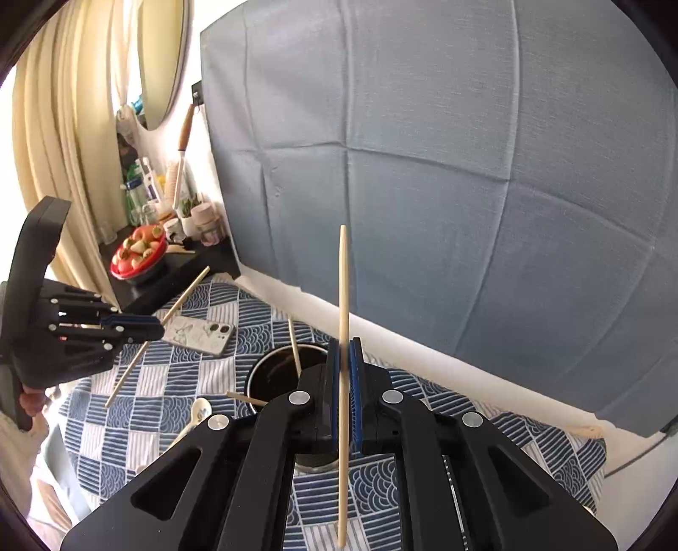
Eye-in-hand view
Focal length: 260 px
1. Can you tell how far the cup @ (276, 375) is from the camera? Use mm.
about 262 millimetres
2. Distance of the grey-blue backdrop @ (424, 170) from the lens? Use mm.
about 273 millimetres
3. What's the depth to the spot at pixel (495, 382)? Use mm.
about 365 millimetres
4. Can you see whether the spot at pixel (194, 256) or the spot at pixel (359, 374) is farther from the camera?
the spot at pixel (194, 256)
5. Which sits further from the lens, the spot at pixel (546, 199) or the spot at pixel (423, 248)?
the spot at pixel (423, 248)
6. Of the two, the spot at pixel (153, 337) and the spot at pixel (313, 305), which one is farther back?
the spot at pixel (313, 305)
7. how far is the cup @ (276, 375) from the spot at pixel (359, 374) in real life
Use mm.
about 195 millimetres
